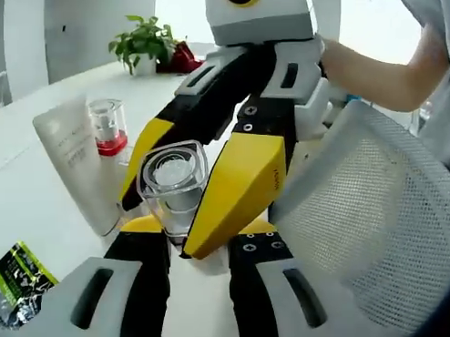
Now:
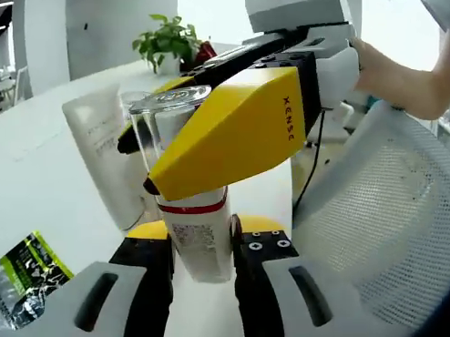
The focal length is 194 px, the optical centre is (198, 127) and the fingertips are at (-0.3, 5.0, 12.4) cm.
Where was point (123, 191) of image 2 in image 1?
[97, 198]
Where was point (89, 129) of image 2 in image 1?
[59, 142]
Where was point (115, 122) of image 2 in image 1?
[84, 132]
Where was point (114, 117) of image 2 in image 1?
[83, 128]
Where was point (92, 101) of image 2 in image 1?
[60, 115]
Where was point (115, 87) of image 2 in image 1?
[83, 98]
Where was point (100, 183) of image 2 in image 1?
[74, 192]
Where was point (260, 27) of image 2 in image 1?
[224, 40]
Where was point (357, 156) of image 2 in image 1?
[335, 152]
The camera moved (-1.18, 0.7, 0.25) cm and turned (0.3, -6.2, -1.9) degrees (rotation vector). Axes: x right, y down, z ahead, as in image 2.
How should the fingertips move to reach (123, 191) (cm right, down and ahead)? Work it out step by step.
In image 1: (97, 198)
Lens distortion: too large to triangulate
Estimated depth ~ 17.1 cm
Right of the camera ~ -7.3 cm
Down from the camera ~ 6.2 cm
From the fingertips = (right, down, depth) - fingertips = (-7.3, 6.2, 17.1) - (-0.3, 5.0, 12.4) = (-7.0, 1.2, 4.7) cm
If I closed now, would that point be between the fingertips? no
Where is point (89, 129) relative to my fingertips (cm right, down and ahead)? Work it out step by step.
In image 1: (59, 142)
Lens distortion: too large to triangulate
Estimated depth ~ 13.1 cm
Right of the camera ~ -8.3 cm
Down from the camera ~ 0.2 cm
From the fingertips = (right, down, depth) - fingertips = (-8.3, 0.2, 13.1) - (-0.3, 5.0, 12.4) = (-8.0, -4.8, 0.7) cm
If I closed now, would that point be between the fingertips? no
